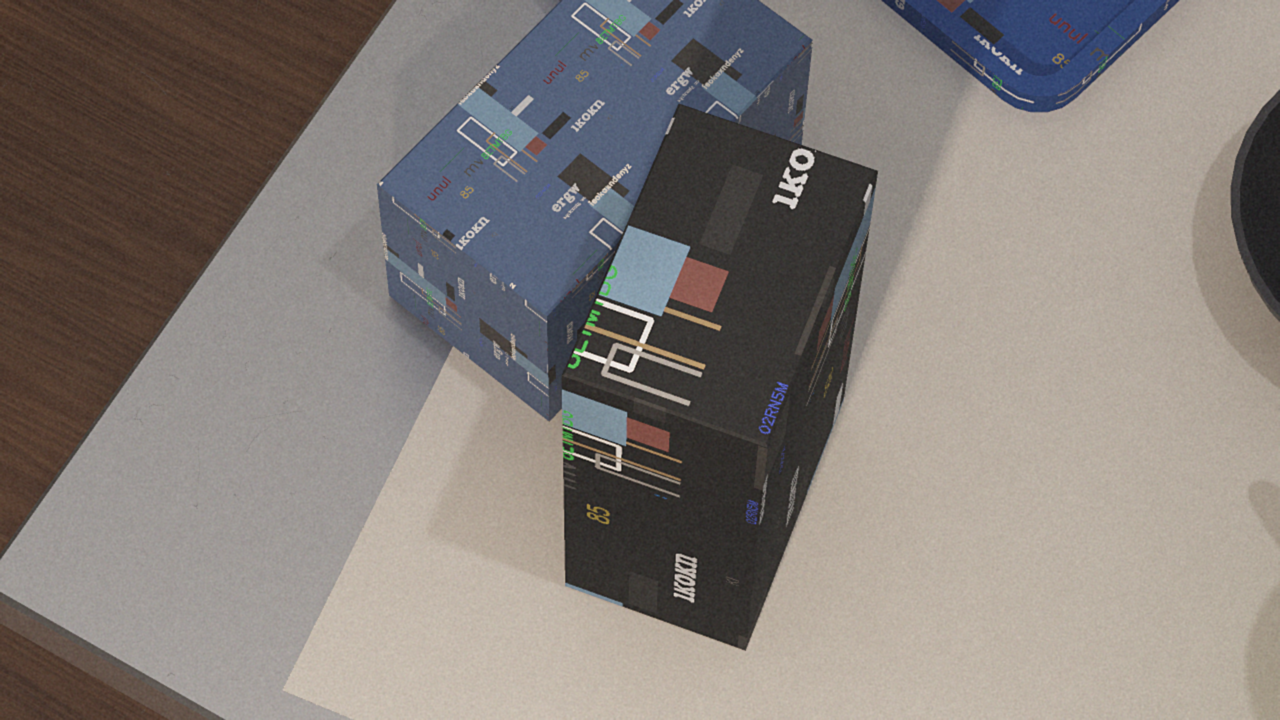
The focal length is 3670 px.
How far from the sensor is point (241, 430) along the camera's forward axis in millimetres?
1177

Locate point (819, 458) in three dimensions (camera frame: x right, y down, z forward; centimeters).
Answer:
(5.7, 3.1, 116.8)

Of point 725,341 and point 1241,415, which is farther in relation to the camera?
point 1241,415

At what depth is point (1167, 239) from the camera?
47.63 inches

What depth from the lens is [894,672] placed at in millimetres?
1144

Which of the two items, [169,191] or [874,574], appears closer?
[874,574]

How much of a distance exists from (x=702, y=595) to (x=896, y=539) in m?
0.078

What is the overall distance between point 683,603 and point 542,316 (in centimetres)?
10.0

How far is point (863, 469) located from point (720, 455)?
0.529ft

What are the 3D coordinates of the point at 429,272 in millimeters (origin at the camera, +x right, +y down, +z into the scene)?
(-66, -27, 1152)

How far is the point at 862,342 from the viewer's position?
119.2 cm

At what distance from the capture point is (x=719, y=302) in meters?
1.021

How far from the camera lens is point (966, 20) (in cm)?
124.1

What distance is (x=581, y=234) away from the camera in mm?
1119

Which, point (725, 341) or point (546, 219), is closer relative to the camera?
point (725, 341)

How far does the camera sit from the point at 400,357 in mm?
1188

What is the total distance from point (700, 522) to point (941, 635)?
11.9 cm
